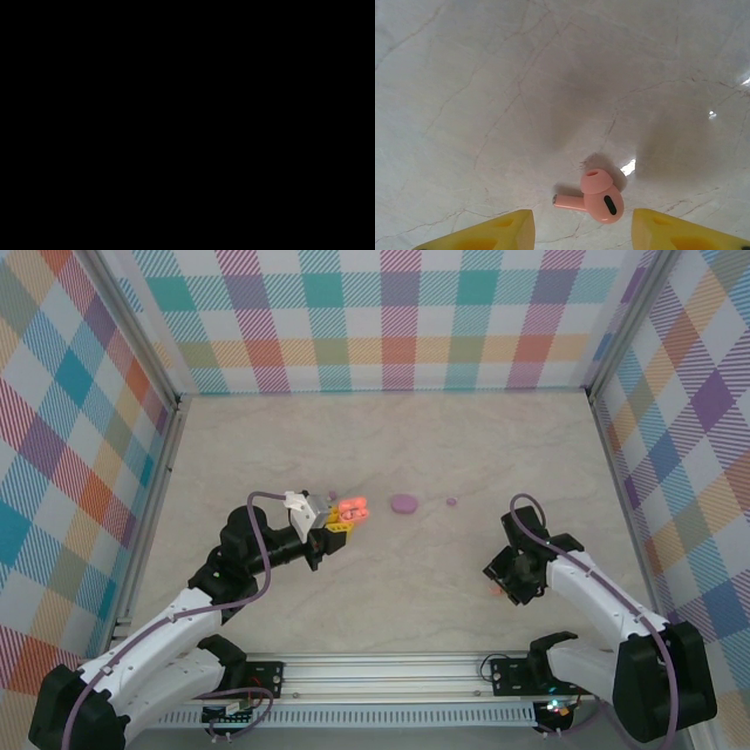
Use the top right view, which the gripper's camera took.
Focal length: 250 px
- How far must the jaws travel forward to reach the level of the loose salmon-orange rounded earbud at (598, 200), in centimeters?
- Approx. 1.0 cm.
